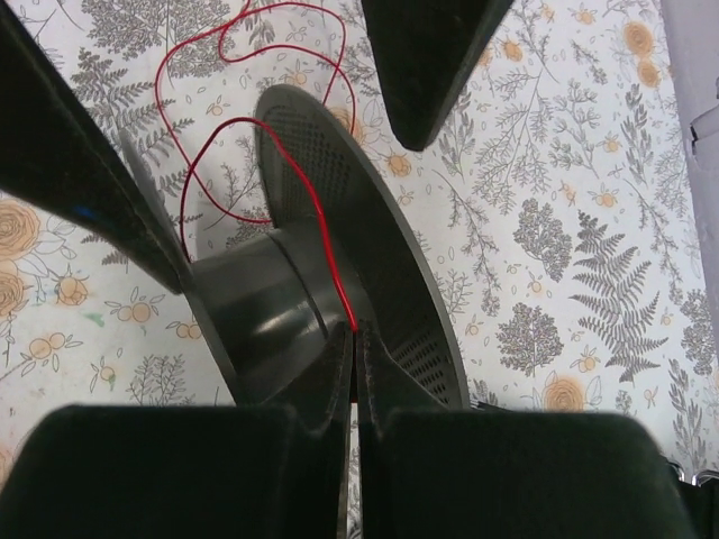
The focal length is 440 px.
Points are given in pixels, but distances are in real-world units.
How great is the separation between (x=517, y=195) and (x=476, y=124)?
0.239ft

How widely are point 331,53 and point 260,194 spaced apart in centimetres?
13.8

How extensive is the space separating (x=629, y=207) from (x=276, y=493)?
0.476 metres

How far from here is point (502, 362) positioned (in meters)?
0.356

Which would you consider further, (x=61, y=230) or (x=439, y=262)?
(x=439, y=262)

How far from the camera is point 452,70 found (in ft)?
0.363

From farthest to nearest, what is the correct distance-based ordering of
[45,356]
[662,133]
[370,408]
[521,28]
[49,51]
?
[662,133], [521,28], [49,51], [45,356], [370,408]

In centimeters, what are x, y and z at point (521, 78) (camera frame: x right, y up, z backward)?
(15.2, 18.4, -41.0)

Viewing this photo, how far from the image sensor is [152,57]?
0.321m

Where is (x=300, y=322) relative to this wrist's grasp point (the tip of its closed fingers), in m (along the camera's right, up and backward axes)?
(-0.022, 0.000, -0.029)

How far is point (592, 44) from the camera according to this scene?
1.453 feet

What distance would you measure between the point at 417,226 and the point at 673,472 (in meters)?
0.276

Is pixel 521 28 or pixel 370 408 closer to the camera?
pixel 370 408

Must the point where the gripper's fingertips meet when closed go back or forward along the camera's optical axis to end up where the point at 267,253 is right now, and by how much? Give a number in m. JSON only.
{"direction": "forward", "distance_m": 0.042}

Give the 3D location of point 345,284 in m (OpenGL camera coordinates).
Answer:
(-0.006, -0.004, -0.175)

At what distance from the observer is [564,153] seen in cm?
40.9

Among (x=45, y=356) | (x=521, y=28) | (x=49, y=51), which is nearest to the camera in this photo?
(x=45, y=356)

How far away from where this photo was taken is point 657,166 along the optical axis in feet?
1.438

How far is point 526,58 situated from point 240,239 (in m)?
0.319

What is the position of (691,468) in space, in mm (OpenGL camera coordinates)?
(295, -173, -388)

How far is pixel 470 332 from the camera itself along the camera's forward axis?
0.352 m

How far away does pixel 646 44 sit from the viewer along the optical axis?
0.464 metres

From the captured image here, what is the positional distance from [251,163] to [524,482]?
1.069ft

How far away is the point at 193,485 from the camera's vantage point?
0.030m

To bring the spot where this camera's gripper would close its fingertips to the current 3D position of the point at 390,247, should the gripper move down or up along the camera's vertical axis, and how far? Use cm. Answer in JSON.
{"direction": "up", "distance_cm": 2.8}

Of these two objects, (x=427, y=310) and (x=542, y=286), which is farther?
(x=542, y=286)

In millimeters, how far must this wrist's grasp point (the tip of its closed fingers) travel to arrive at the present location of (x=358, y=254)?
33
